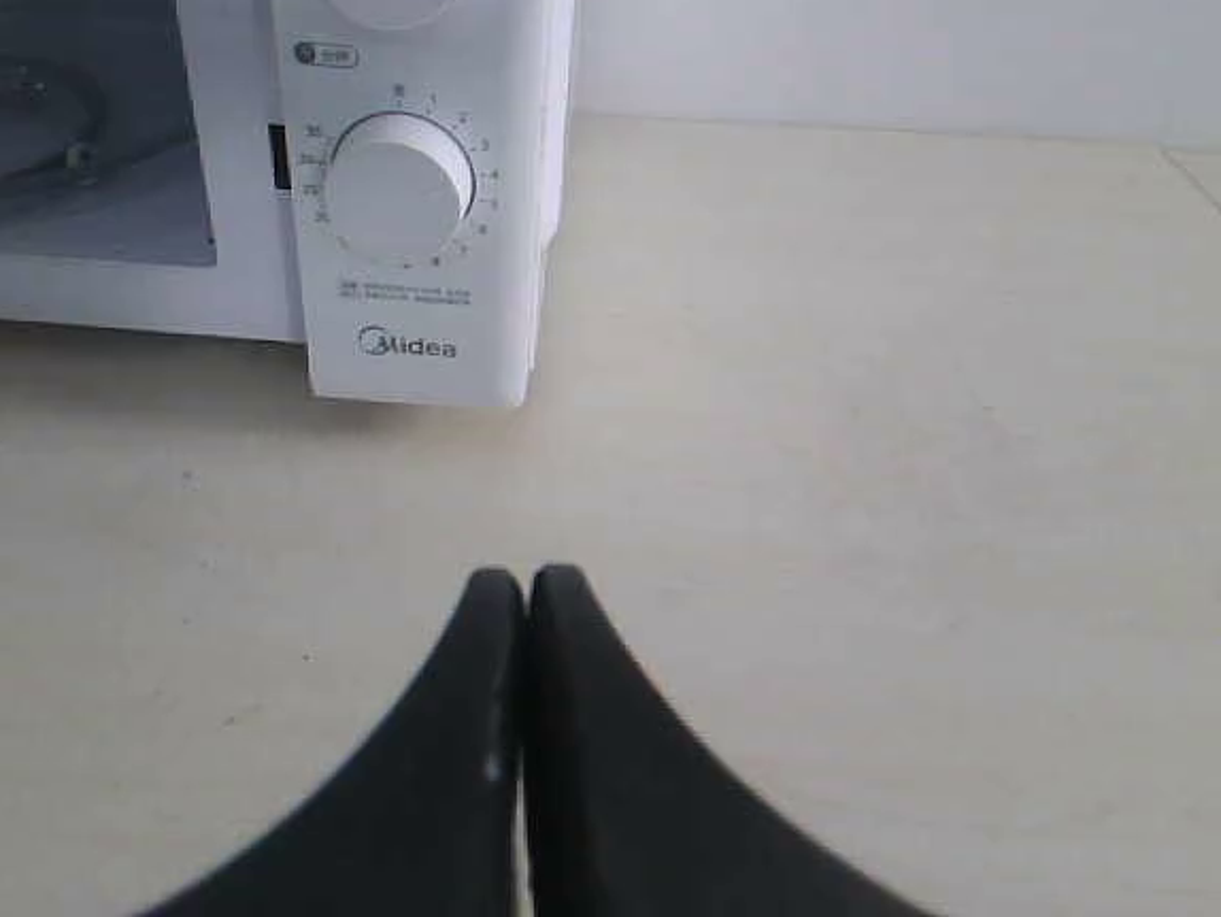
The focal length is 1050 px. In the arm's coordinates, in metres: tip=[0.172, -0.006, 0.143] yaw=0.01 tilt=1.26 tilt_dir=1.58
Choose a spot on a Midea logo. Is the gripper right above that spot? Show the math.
Midea logo: pixel (407, 347)
Going straight down, the gripper lands: below the picture
Gap right in the picture ≈ -0.041 m
Gap up in the picture ≈ 0.220 m
Picture right, in the arm's axes = (cos(yaw), sin(yaw)) = (cos(0.01), sin(0.01)) = (1.000, 0.010)
Picture up, in the arm's axes = (-sin(yaw), cos(yaw)) = (-0.010, 1.000)
Move = gap right * picture right + gap up * picture up = -0.041 * (1.000, 0.010) + 0.220 * (-0.010, 1.000) = (-0.043, 0.220) m
Target = tip + move = (0.172, -0.006) + (-0.043, 0.220) = (0.129, 0.214) m
Distance to move = sqrt((-0.043)^2 + 0.220^2) = 0.224 m
Lined up (within 0.02 m)? 0.224 >= 0.02, so no
